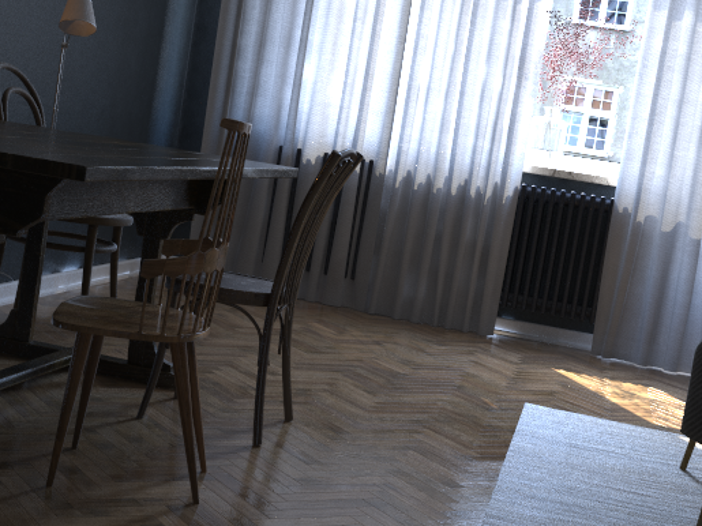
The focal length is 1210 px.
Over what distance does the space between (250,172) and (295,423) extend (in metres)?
0.77

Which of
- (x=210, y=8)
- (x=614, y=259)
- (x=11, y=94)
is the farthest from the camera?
(x=210, y=8)

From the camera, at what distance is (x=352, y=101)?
19.4 ft

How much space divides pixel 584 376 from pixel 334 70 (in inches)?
76.2

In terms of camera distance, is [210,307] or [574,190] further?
[574,190]

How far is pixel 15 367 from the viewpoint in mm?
3396

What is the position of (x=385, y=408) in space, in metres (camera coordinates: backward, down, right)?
(-3.93, 0.47, 0.11)

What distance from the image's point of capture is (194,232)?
608cm

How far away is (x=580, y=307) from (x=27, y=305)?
2.91 meters

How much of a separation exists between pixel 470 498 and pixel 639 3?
3.59 m

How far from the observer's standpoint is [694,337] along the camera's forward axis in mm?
5620

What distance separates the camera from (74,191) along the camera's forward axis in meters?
2.78

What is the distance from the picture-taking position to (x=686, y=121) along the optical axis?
553cm

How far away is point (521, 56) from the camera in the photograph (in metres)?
5.66

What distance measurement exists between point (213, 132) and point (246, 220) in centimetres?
47

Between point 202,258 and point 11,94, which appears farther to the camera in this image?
point 11,94

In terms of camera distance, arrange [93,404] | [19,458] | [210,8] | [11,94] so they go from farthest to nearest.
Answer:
[210,8], [11,94], [93,404], [19,458]

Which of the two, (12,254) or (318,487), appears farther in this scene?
(12,254)

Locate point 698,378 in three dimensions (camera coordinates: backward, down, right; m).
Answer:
(-2.47, 0.23, 0.70)

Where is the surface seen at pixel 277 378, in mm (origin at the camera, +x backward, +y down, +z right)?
(-4111, 391, -251)

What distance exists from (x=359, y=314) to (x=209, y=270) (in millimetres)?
3266

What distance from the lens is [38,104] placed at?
4.37m

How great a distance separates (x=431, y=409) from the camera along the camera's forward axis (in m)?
4.02
